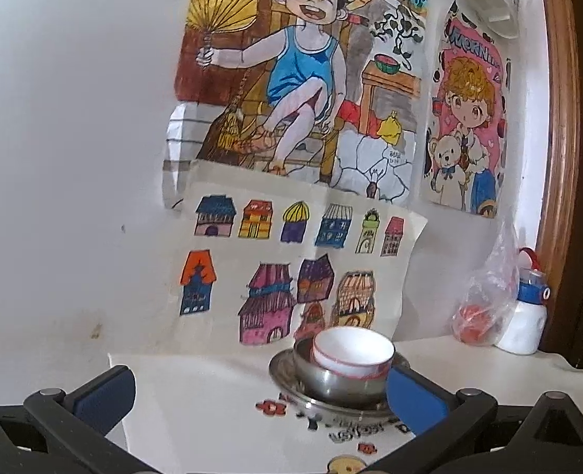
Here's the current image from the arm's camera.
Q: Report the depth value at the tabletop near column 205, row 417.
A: 32.9cm
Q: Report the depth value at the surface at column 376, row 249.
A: 57.5cm
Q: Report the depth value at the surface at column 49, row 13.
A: 30.9cm
